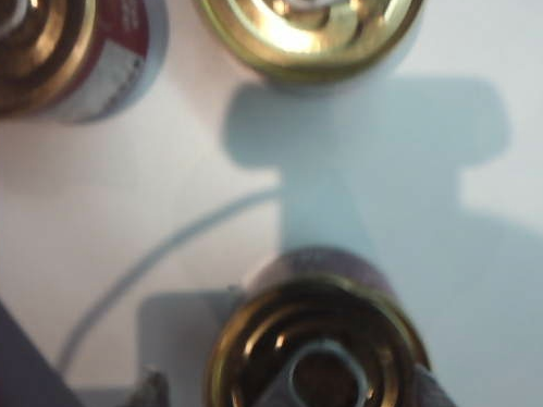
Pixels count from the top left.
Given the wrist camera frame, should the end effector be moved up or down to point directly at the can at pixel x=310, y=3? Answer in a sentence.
Judging by the wrist camera, the tool tip reaches alignment with the can at pixel x=310, y=3 by moving up.
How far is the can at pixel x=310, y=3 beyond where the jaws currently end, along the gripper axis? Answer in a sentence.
Looking down the gripper's axis, the fingertips are behind the can at pixel x=310, y=3 by 51 mm.
